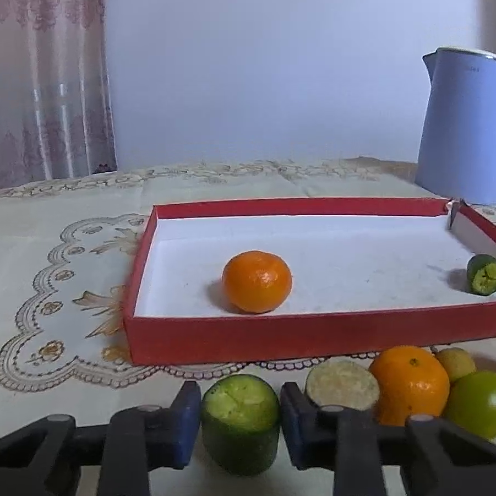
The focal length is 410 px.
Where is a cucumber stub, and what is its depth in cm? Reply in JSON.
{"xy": [486, 274], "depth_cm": 28.8}
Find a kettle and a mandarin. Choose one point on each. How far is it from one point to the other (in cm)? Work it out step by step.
Kettle: pixel (469, 129), depth ≈ 49.5 cm
Mandarin: pixel (257, 281), depth ≈ 25.6 cm
Gap in the image plane ≈ 39.0 cm
Depth gap = 49.5 - 25.6 = 23.9 cm
Straight-line distance = √(gap in the image plane² + depth gap²) = √(39.0² + 23.9²) = 45.7 cm
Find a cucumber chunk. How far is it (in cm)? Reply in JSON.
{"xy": [241, 424], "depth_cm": 14.0}
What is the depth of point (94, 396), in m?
0.210
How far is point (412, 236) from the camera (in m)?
0.392
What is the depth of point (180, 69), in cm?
112.4
